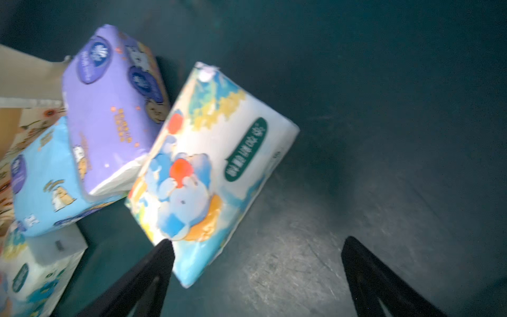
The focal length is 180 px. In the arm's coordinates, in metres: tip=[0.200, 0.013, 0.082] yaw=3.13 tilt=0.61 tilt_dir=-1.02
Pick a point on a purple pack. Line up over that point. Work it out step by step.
Purple pack: at (115, 95)
Going straight down, the gripper lands at: (287, 215)
Gap right in the picture ≈ -0.156 m
Gap up in the picture ≈ 0.106 m
Picture right, in the arm's axes = (cos(yaw), sin(yaw)) = (cos(3.13), sin(3.13)) = (-1.000, 0.012)
Picture up, in the arm's axes = (-sin(yaw), cos(yaw)) = (-0.012, -1.000)
Move = gap right × picture right + gap up × picture up = -0.156 × (-1.000, 0.012) + 0.106 × (-0.012, -1.000) = (0.155, -0.108) m
Target = tip + move = (0.200, 0.013) + (0.155, -0.108) = (0.355, -0.095) m
Length of the move = √(0.155² + (-0.108)²) = 0.189 m
Lined up to begin with (within 0.02 m)? 0.189 ≥ 0.02, so no
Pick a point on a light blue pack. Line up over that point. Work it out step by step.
Light blue pack: at (51, 204)
Going straight down, the gripper lands at: (287, 215)
Gap right in the picture ≈ -0.257 m
Gap up in the picture ≈ 0.000 m
Picture right, in the arm's axes = (cos(yaw), sin(yaw)) = (cos(3.13), sin(3.13)) = (-1.000, 0.012)
Picture up, in the arm's axes = (-sin(yaw), cos(yaw)) = (-0.012, -1.000)
Move = gap right × picture right + gap up × picture up = -0.257 × (-1.000, 0.012) + 0.000 × (-0.012, -1.000) = (0.257, -0.003) m
Target = tip + move = (0.200, 0.013) + (0.257, -0.003) = (0.457, 0.010) m
Length of the move = √(0.257² + (-0.003)²) = 0.257 m
Lined up to begin with (within 0.02 m)? 0.257 ≥ 0.02, so no
